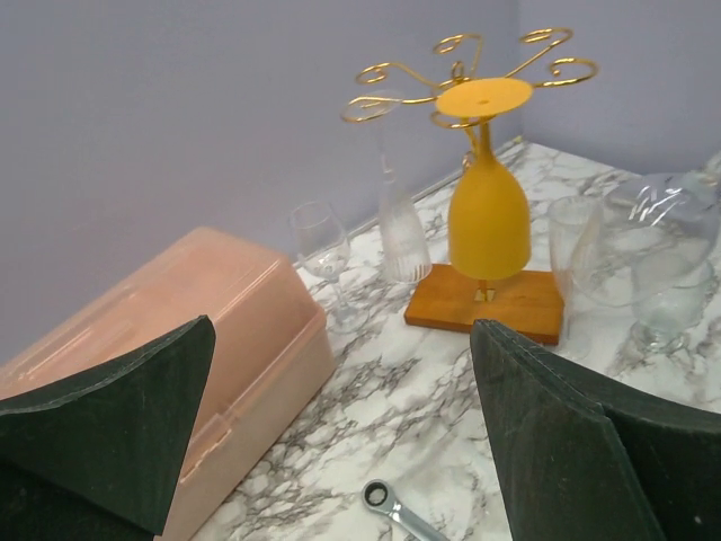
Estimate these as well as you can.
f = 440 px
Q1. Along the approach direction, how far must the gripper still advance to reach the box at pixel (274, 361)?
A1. 16.9 centimeters

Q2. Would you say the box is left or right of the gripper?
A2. left

